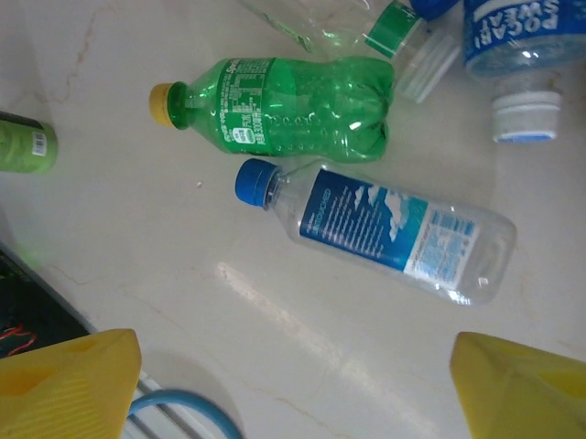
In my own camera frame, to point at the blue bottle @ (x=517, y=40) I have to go up.
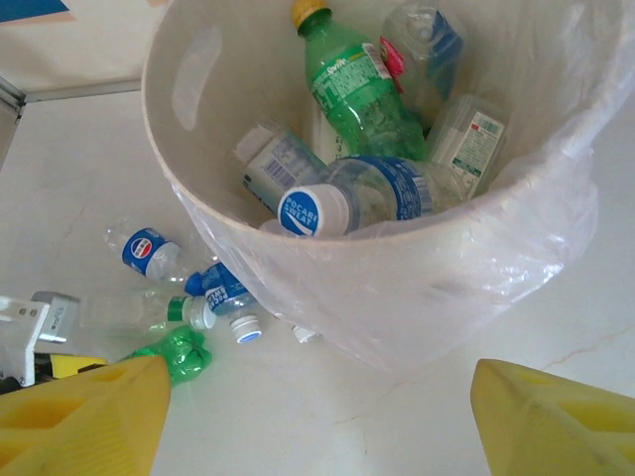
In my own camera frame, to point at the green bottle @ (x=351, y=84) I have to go up.
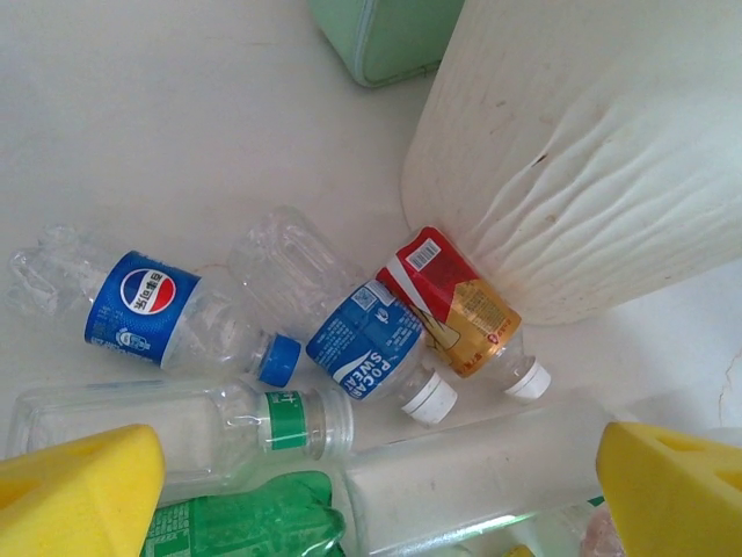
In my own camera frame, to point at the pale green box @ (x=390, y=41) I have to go up.
